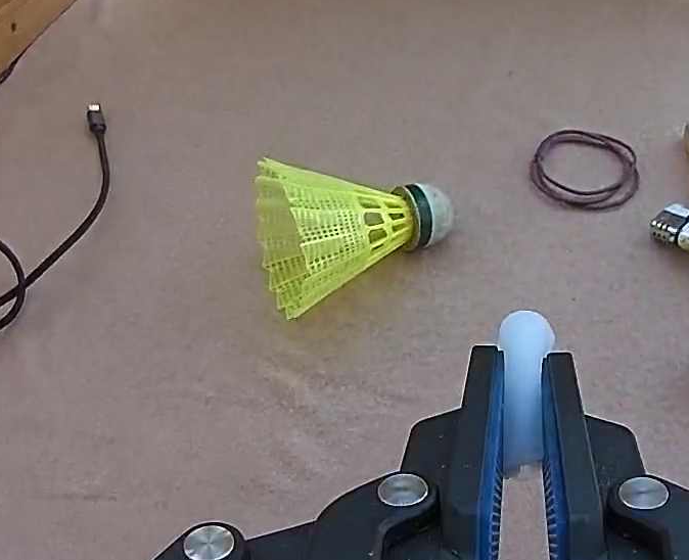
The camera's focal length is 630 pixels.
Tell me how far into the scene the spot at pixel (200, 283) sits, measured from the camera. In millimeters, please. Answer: 275 millimeters
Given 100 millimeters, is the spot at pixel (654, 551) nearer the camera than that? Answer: yes
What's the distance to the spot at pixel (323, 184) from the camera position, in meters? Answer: 0.235 meters
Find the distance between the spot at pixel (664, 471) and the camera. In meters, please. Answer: 0.194 meters
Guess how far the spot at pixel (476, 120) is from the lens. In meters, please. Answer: 0.316 meters
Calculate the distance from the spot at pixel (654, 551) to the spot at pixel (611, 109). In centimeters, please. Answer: 29.1 centimeters
